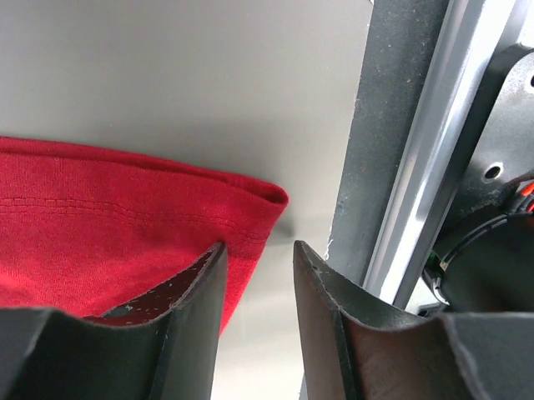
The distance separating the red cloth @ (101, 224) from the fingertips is 0.066 meters.
